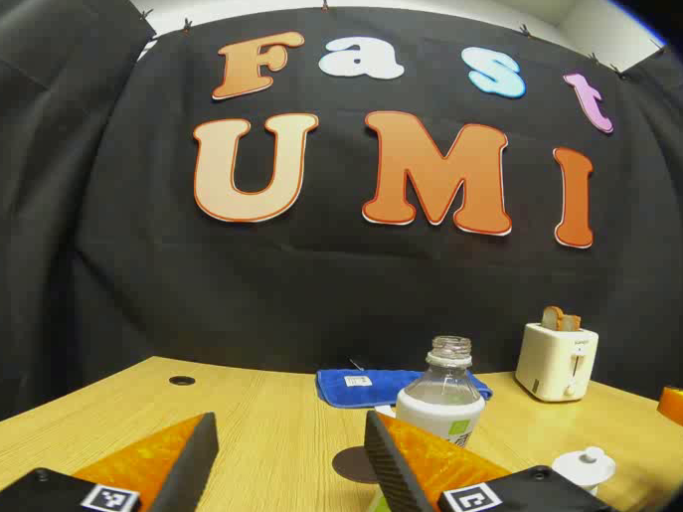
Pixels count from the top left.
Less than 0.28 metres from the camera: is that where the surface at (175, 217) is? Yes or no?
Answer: No.
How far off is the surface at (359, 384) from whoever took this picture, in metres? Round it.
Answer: 0.55 metres.
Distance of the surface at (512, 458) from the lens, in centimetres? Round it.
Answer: 29 centimetres.
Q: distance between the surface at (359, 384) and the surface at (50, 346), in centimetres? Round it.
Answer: 79 centimetres.
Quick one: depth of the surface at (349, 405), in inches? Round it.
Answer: 19 inches.
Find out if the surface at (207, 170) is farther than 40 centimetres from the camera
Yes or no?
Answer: Yes.
